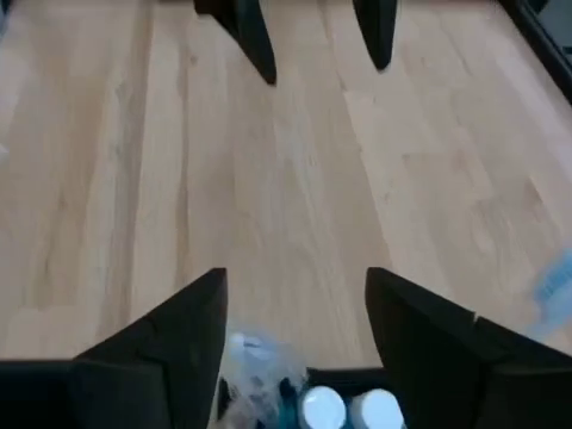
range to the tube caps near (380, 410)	20.1 cm
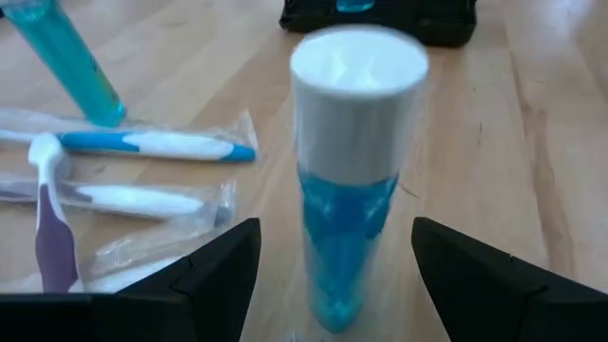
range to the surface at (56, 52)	15.4 cm
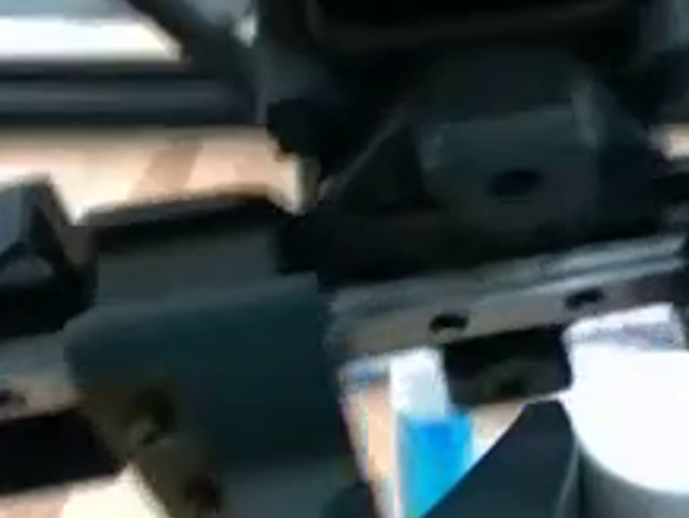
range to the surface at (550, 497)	7.9 cm
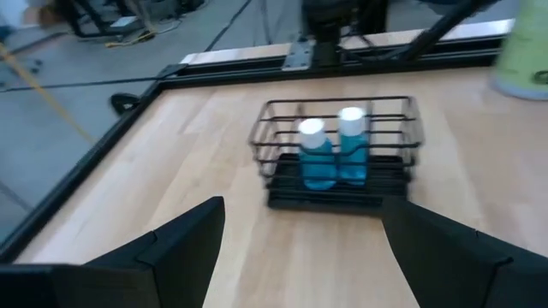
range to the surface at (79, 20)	445.8 cm
